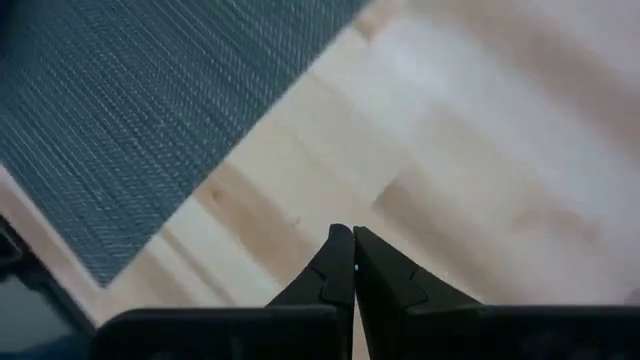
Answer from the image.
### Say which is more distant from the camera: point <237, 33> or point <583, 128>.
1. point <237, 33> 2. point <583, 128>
1.

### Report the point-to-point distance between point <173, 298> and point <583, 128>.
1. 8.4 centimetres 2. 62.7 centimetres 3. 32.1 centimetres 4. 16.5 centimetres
3.

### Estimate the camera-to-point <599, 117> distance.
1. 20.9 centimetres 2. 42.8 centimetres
1.

